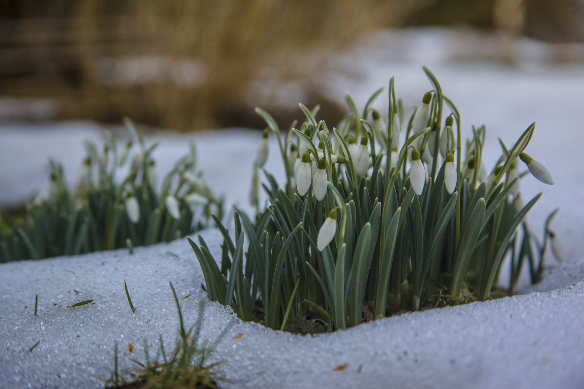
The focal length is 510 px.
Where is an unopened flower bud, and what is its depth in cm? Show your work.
Position in the image: (417, 172)
Opposite edges: (414, 148), (419, 195)
Size in the image = sqrt((419 - 414)^2 + (195 - 148)^2) = 47 px
Real size: about 2.2 cm
Depth = focal length * real size / size in the image = 510 * 2.2 / 47 = 23.9 cm
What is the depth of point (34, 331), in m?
0.263
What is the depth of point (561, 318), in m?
0.241
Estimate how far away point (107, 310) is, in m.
0.271
